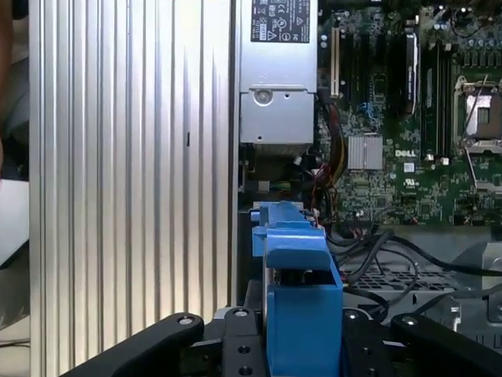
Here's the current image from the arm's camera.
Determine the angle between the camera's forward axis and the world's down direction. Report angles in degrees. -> 1 deg
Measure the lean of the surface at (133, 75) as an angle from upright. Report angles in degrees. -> 90 deg
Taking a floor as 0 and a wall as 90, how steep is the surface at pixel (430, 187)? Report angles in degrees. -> 2 deg
